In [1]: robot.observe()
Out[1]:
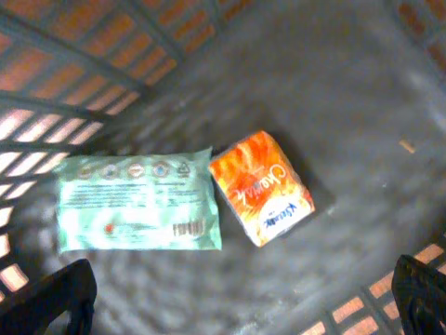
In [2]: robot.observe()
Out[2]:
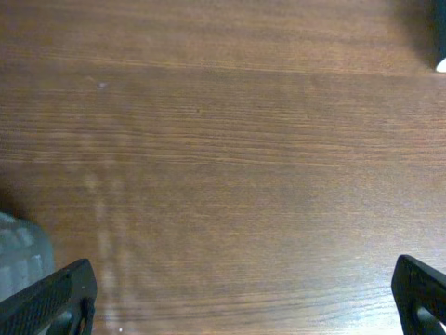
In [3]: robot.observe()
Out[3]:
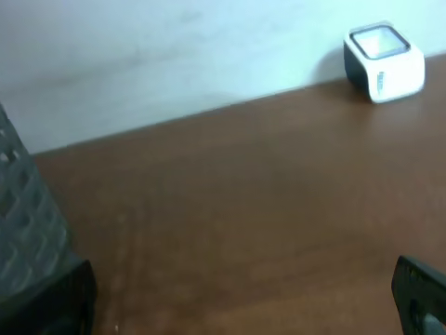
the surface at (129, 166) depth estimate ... 50.2 cm
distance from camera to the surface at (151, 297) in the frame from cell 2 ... 31.9 cm
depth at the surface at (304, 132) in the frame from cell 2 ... 33.2 cm
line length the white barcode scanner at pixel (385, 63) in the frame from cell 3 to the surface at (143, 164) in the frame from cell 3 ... 40.2 cm
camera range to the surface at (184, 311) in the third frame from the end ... 26.7 cm
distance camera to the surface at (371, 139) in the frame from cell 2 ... 33.2 cm
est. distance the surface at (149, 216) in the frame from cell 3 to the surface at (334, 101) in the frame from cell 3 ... 35.4 cm
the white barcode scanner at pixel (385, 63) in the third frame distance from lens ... 43.0 cm
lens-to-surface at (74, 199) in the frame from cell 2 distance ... 32.5 cm
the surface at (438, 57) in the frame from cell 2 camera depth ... 33.3 cm
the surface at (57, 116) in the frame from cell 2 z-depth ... 33.0 cm
